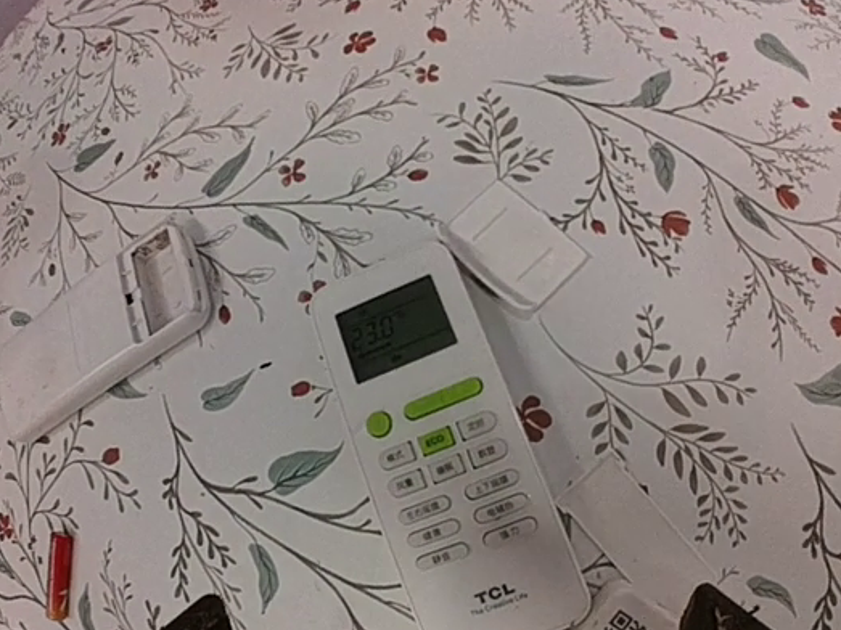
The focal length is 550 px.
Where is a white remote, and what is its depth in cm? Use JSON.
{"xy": [491, 577], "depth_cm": 16.0}
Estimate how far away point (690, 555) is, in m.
0.165
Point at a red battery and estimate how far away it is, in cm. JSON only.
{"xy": [58, 580], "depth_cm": 19.3}
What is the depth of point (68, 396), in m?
0.203
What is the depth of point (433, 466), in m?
0.170
